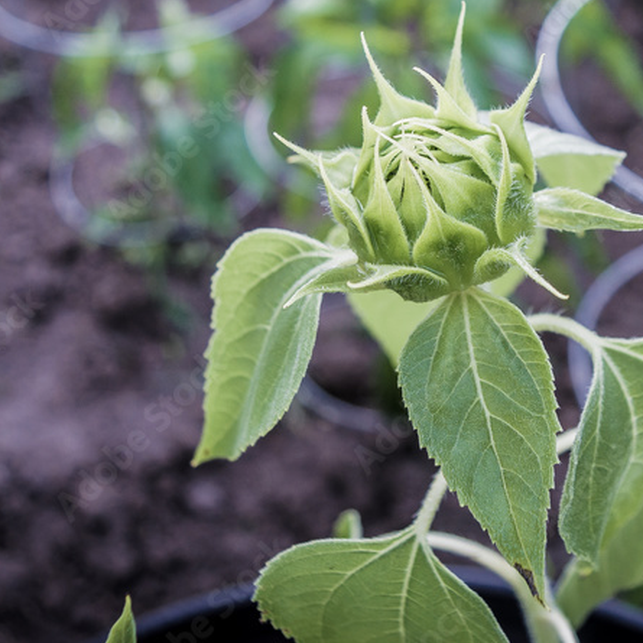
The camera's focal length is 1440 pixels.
Next, the distance between the green leaf at (486, 418) and the green flower bud at (434, 190). Answer in cm. Approx. 6.7 cm.
Jaw opening for the green flower bud at (434, 190)? Answer in cm. Approx. 7.0 cm.
Give me the width of the green leaf at (486, 418), please. Answer in cm. Approx. 3.9 cm.
How much distance separates the camera from the green leaf at (486, 418)? Answer in cm. Approx. 41.1 cm.
How much distance separates the camera from the green flower bud at (434, 190)? Answer in cm. Approx. 41.1 cm.
